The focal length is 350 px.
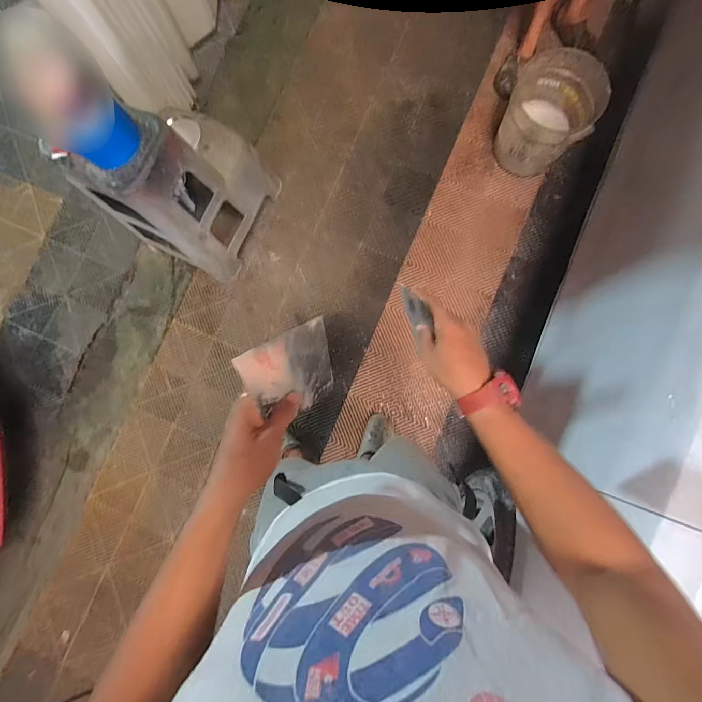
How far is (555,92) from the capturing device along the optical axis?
131.1cm

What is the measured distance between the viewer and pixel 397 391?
1.431m

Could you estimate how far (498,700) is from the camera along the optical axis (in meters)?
0.191

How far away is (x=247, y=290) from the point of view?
1.495 m

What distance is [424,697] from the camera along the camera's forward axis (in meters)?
0.194

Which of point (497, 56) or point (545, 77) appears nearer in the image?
point (545, 77)

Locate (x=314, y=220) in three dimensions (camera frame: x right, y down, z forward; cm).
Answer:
(-15.6, -55.8, 149.9)

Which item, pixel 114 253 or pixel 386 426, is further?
pixel 114 253

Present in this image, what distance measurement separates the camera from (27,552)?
1.406 metres

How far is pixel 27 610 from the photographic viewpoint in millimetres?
1371

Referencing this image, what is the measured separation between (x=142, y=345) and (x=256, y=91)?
4.035 feet

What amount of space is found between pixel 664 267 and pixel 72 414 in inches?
78.61

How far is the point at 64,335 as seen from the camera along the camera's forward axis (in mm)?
1480

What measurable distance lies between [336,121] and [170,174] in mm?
892

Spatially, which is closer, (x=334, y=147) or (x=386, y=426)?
(x=386, y=426)

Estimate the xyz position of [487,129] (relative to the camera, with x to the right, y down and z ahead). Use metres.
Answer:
(0.590, -0.959, 1.511)

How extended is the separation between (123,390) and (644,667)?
65.74 inches

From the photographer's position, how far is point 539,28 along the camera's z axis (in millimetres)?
1390

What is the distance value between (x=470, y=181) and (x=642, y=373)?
1.131m

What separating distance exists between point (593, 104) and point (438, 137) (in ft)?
1.834

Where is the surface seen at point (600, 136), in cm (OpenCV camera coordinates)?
(94.4, -81.1, 132.4)
